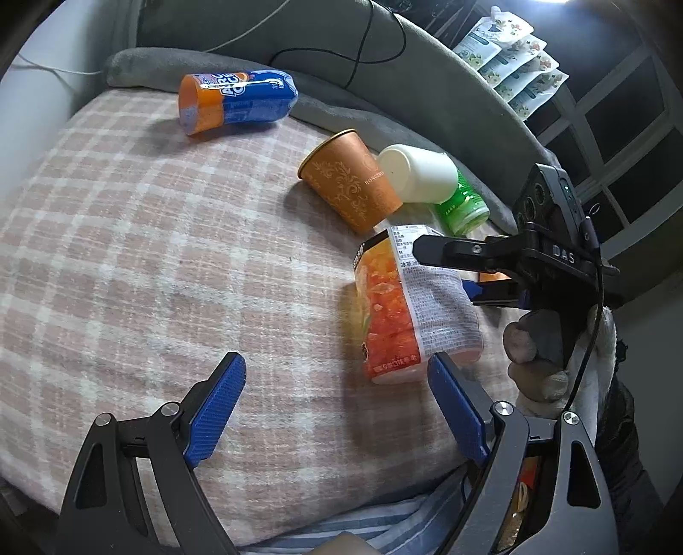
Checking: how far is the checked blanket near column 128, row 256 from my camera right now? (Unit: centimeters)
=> 13.7 centimeters
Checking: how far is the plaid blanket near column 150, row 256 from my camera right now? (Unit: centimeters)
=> 14.6 centimeters
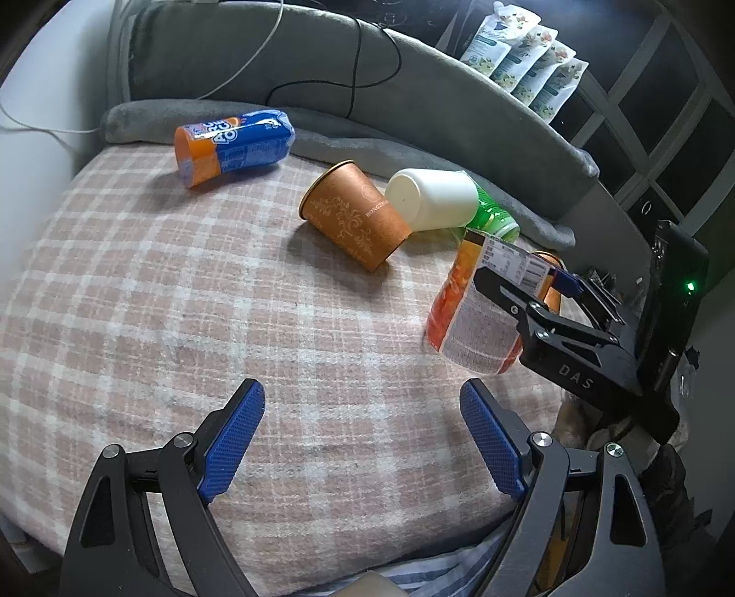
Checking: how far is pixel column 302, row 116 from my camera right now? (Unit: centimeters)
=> 29.7 centimeters
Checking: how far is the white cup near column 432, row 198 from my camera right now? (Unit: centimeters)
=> 26.0 centimeters
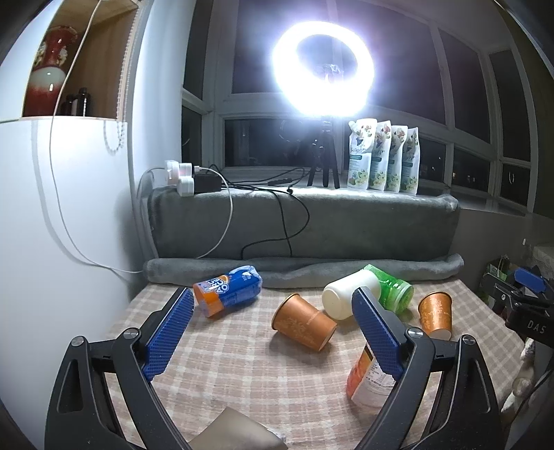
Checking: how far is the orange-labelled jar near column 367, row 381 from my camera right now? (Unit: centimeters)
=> 16.7 centimeters
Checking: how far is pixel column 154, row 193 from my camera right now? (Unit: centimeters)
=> 44.5 centimeters
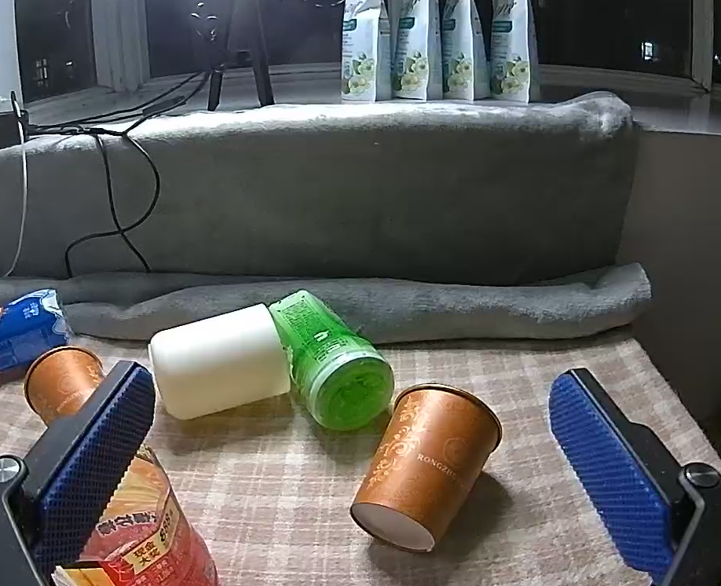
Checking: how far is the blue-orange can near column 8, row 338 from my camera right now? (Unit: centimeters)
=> 35.6 centimeters
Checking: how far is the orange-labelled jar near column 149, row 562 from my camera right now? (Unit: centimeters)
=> 16.7 centimeters
